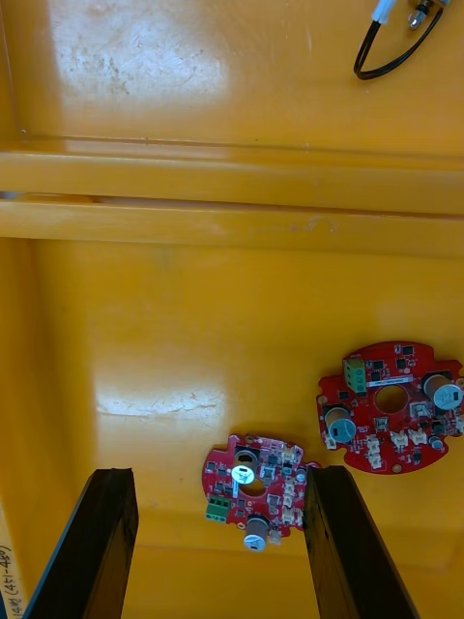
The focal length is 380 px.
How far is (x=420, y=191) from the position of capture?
0.446 ft

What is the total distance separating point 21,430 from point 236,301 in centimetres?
14.9

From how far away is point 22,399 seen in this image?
0.222 metres

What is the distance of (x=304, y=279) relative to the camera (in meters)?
0.218

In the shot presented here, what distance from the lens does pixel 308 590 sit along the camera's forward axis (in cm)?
29.7

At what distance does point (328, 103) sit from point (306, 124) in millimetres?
14

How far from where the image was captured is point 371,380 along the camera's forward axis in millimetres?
233

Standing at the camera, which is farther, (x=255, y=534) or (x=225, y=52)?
(x=255, y=534)

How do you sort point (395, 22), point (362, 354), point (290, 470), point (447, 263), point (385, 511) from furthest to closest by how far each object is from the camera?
point (385, 511)
point (290, 470)
point (362, 354)
point (447, 263)
point (395, 22)

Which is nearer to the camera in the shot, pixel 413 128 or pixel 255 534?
pixel 413 128

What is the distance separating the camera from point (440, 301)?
0.715ft

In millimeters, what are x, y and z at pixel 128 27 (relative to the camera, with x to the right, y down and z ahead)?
(-45, -129, 178)

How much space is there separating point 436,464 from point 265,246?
0.726ft

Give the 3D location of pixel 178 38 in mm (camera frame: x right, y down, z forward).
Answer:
(-21, -124, 178)

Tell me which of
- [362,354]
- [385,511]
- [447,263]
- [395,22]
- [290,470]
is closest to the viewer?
[395,22]

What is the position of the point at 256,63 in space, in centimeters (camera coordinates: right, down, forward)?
(1.6, -11.3, 18.0)

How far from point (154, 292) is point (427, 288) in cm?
15.8

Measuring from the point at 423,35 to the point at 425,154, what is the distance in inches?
2.03

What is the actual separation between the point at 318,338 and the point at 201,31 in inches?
6.82

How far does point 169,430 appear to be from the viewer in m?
0.264

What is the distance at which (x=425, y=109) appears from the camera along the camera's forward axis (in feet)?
0.599

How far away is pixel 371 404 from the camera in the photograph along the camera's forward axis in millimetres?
237

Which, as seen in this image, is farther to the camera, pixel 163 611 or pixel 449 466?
pixel 163 611
